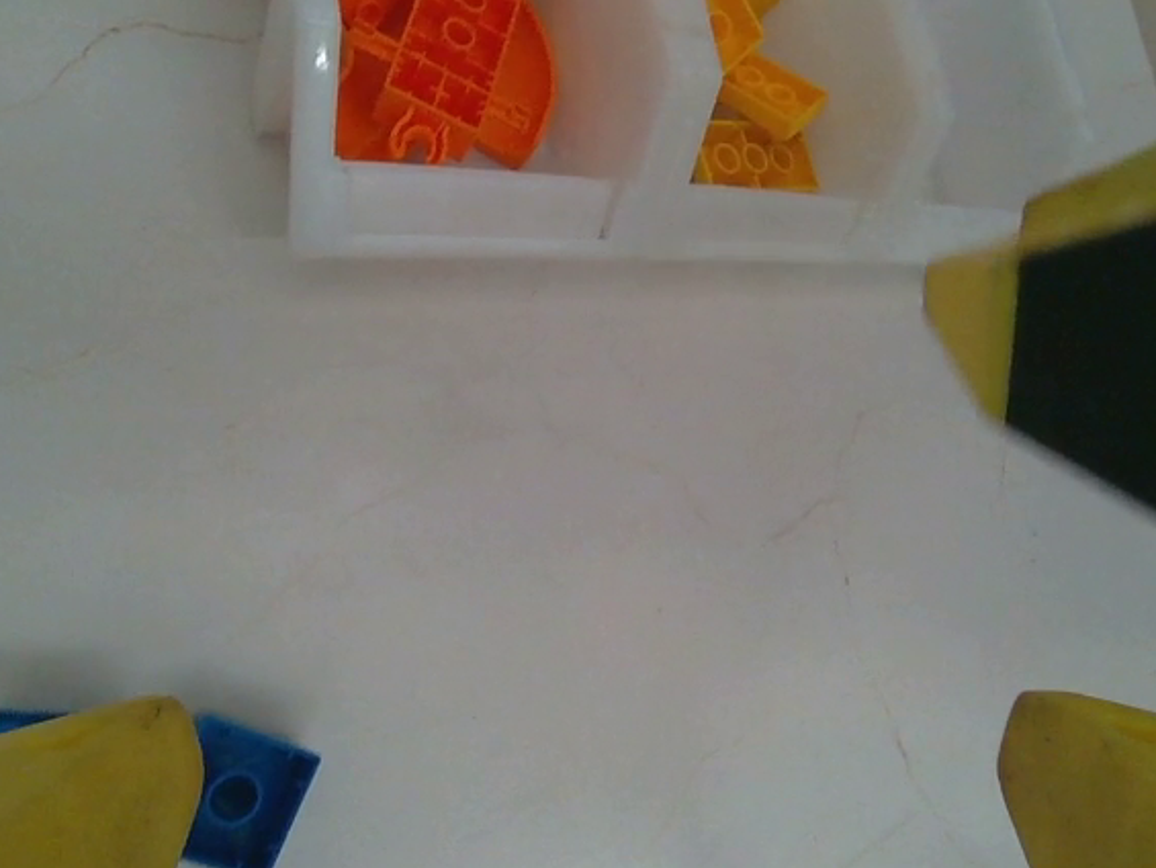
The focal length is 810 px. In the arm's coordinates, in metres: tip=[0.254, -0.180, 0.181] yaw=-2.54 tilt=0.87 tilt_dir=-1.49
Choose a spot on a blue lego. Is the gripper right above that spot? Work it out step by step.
Blue lego: at (258, 774)
Spot straight below the gripper: (307, 698)
Offset right in the picture: about -0.015 m
Offset up in the picture: about -0.018 m
Picture right, in the arm's axes = (cos(yaw), sin(yaw)) = (cos(-2.54), sin(-2.54)) = (-0.824, -0.566)
Picture up, in the arm's axes = (-sin(yaw), cos(yaw)) = (0.566, -0.824)
Move = offset right * picture right + offset up * picture up = -0.015 * (-0.824, -0.566) + (-0.018) * (0.566, -0.824) = (0.002, 0.023) m
Goal = tip + move = (0.254, -0.180) + (0.002, 0.023) = (0.256, -0.157) m
Length of the move = sqrt(0.002^2 + 0.023^2) = 0.023 m
Lined up (within 0.02 m)? 0.023 >= 0.02, so no
